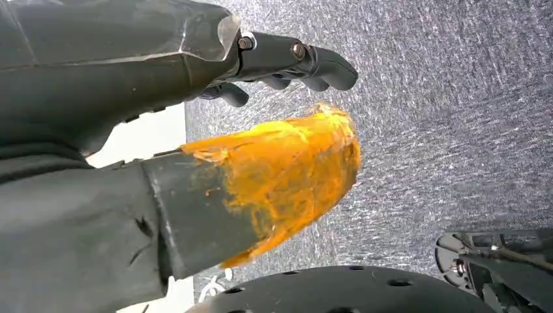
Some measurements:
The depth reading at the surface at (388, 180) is 59.4cm.
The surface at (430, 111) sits 53.6cm from the camera.
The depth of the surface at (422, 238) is 54.1cm.
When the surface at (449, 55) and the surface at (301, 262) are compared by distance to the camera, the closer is the surface at (449, 55).
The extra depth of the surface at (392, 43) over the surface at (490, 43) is 13.2cm.
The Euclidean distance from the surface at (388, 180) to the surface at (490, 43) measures 30.0cm.
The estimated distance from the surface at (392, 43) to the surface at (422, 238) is 41.0cm.
